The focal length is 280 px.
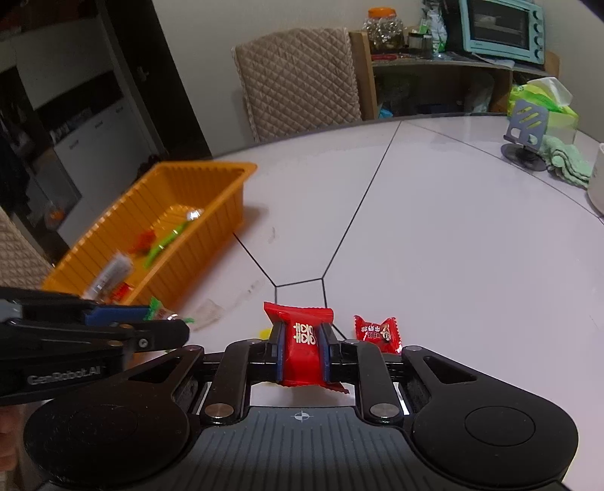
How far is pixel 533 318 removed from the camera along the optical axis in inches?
7.08

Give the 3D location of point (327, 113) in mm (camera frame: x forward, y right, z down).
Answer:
(975, 103, -566)

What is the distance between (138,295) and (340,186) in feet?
0.885

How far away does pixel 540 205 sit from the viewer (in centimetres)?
25.8

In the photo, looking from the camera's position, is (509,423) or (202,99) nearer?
(509,423)

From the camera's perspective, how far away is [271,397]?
19.7 cm

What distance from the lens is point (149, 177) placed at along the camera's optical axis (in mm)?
380

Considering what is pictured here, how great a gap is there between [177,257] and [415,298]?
0.220 meters

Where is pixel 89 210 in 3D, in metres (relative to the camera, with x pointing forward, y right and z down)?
(1.759, -1.686, -0.406)

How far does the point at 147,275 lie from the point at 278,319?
5.87 inches

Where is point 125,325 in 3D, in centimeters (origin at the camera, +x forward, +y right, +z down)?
(12.5, -9.2, 3.4)

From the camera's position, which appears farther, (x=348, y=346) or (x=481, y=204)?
(x=481, y=204)

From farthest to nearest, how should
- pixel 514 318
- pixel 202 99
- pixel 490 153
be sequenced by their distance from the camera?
pixel 202 99 > pixel 490 153 > pixel 514 318

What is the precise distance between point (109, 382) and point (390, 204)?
31.5 cm

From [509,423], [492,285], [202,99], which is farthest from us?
[202,99]

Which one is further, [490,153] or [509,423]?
[490,153]

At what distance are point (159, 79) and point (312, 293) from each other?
9.965 feet

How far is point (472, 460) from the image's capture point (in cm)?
3.6

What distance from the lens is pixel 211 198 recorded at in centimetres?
36.1

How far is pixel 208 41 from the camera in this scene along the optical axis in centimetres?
90.3

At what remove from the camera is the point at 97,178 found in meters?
1.834

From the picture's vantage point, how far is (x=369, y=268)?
25.9 cm

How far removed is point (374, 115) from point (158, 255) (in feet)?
2.739
